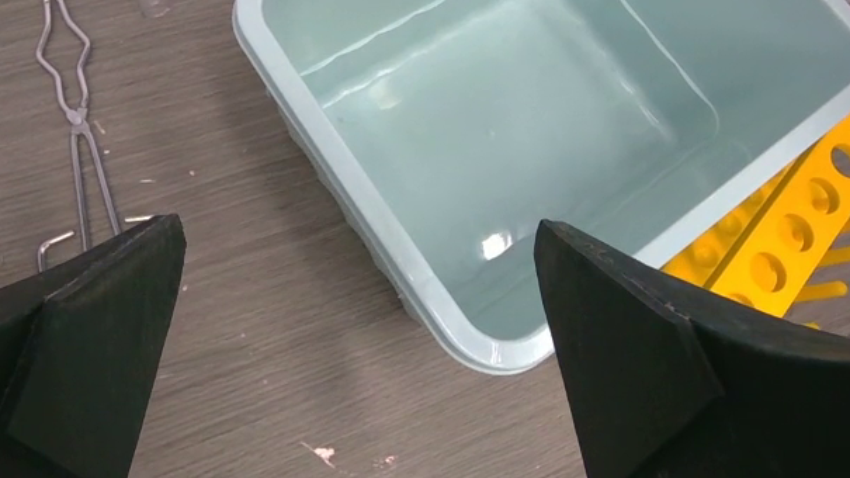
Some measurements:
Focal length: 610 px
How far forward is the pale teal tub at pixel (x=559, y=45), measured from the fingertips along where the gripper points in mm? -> 277
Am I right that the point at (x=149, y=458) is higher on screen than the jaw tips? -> no
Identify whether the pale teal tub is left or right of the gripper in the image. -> right
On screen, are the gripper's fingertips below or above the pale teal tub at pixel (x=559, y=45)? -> below
